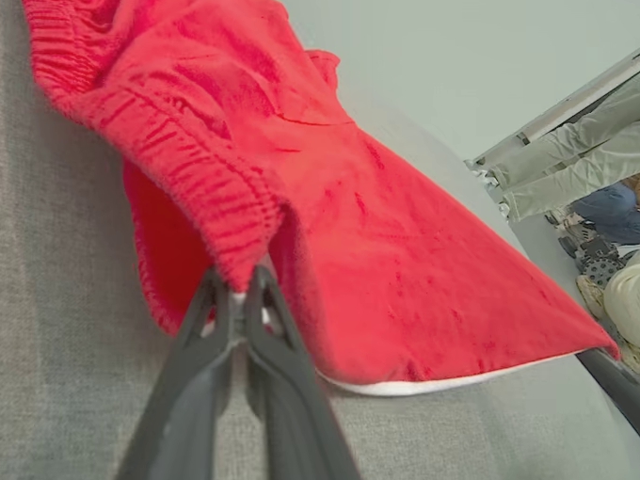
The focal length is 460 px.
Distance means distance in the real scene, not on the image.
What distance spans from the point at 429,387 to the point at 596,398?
361 millimetres

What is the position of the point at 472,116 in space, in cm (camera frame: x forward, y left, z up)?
(115.8, -34.3, 28.4)

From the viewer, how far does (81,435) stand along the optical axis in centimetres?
11.4

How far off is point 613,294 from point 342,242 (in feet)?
7.40

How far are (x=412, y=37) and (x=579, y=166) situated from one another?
1109mm

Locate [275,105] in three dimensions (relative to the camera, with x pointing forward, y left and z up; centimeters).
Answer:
(25.0, 2.4, 7.2)

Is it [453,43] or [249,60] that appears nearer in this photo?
[249,60]

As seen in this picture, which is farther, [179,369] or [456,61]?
[456,61]

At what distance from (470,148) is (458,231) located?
103.7cm

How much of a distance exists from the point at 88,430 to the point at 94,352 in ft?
0.07

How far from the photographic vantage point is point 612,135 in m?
1.75

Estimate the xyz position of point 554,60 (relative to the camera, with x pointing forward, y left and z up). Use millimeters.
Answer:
(1089, -487, 378)

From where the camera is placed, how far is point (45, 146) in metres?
0.14

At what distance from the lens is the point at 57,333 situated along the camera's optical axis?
0.12 meters

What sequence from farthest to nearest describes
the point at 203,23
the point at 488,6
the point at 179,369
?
the point at 488,6 → the point at 203,23 → the point at 179,369

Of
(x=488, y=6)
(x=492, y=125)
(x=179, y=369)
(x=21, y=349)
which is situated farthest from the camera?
(x=492, y=125)

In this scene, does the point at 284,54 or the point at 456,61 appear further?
the point at 456,61

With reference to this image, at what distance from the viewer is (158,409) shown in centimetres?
6.4

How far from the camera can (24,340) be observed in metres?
0.11

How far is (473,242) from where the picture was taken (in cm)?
29.1

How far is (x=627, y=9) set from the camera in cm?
102.6

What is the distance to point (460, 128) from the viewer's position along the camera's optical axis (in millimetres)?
1187

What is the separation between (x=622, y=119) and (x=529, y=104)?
71.7 centimetres
